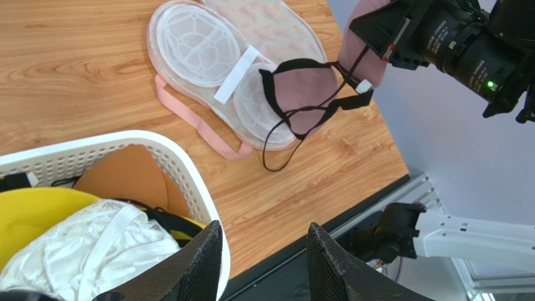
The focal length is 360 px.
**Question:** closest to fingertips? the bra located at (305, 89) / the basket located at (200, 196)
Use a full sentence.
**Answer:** The jaws are nearer to one of the bra located at (305, 89) and the basket located at (200, 196), namely the basket.

